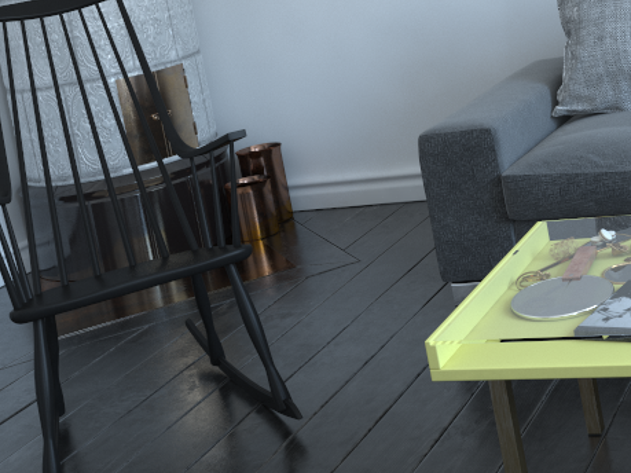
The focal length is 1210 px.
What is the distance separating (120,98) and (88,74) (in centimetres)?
13

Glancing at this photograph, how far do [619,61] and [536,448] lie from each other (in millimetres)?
1296

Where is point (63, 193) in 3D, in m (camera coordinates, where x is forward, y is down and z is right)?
(4.35, -0.16, -0.86)

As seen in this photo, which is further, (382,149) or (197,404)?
(382,149)

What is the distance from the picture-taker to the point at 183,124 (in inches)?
174

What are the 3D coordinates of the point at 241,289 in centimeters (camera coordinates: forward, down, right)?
(279, 11, -16)

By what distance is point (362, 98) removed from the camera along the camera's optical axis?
14.8 ft

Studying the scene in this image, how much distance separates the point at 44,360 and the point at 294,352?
0.76 metres

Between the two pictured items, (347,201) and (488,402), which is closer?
(488,402)

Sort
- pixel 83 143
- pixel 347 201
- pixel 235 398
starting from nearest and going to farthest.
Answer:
1. pixel 235 398
2. pixel 83 143
3. pixel 347 201

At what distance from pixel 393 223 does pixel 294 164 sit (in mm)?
613

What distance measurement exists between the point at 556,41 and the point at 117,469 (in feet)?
6.96

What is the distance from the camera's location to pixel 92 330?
3829 millimetres

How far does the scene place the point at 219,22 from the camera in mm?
4687

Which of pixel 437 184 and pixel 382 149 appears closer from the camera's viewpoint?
pixel 437 184

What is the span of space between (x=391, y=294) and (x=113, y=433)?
0.90 meters

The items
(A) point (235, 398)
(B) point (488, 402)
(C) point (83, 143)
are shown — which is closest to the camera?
(B) point (488, 402)

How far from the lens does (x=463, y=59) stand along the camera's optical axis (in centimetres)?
427

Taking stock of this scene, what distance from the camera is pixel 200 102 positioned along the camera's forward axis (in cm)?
449

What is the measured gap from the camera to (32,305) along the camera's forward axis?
2.69 metres

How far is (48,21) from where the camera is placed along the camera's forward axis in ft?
13.8

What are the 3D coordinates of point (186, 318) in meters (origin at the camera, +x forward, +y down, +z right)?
(3.74, 0.23, -0.37)

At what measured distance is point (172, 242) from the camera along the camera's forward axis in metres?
4.40
